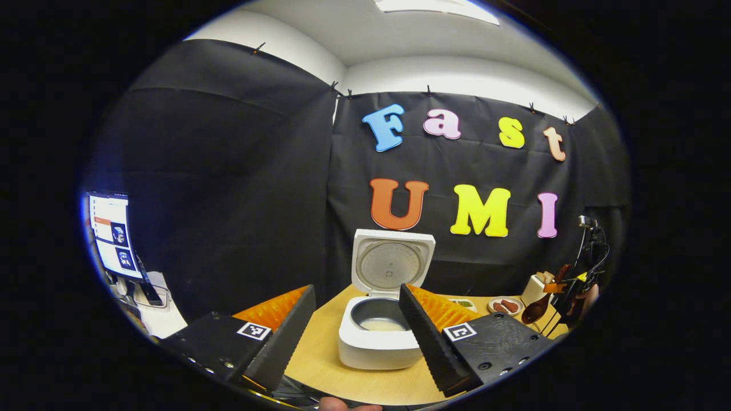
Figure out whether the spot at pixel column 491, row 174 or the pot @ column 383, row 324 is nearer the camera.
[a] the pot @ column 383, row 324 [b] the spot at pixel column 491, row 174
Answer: a
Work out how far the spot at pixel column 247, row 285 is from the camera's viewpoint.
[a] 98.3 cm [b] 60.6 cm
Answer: b
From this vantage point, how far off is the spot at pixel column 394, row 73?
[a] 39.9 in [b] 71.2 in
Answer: a
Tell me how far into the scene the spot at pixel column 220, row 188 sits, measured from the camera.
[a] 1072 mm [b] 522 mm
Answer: b
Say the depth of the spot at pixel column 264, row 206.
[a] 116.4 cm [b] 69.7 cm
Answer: b
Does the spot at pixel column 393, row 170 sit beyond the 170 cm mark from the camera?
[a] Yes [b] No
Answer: b
